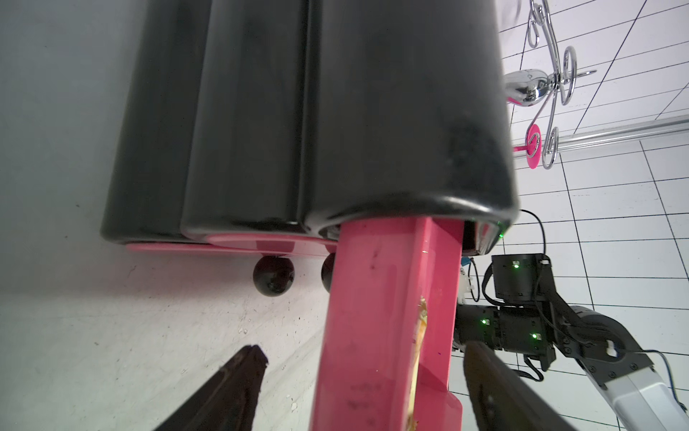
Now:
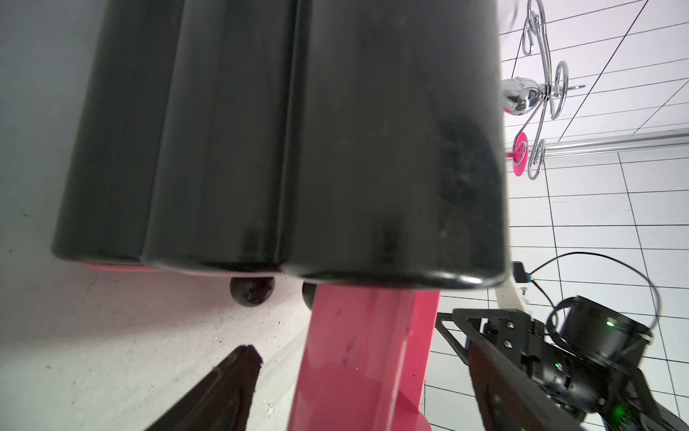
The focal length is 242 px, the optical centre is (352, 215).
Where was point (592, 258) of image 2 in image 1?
[620, 251]
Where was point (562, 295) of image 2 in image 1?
[589, 292]
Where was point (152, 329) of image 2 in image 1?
[183, 316]
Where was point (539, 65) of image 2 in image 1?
[547, 56]
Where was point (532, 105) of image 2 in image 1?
[542, 94]
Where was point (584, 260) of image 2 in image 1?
[611, 254]
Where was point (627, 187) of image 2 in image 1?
[652, 175]
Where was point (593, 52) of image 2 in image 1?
[603, 38]
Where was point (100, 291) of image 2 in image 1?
[139, 277]
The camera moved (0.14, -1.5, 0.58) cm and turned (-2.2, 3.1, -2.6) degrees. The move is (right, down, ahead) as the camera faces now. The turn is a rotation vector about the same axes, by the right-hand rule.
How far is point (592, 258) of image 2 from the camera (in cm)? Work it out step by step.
Same point in image 1: (620, 251)
Lens distortion: small
With the camera's turn undone = (620, 251) rotated by (2.2, -3.1, 2.6) degrees = (590, 251)
Parallax in y = 251 − 258 = -7 px, too small to triangulate
Estimated depth ≈ 61.6 cm
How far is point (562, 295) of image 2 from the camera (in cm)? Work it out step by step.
Same point in image 1: (589, 292)
Lens distortion: small
With the camera's turn undone = (589, 292) rotated by (2.2, -3.1, 2.6) degrees = (559, 288)
Parallax in y = 288 − 295 = -7 px, too small to triangulate
Estimated depth ≈ 61.6 cm
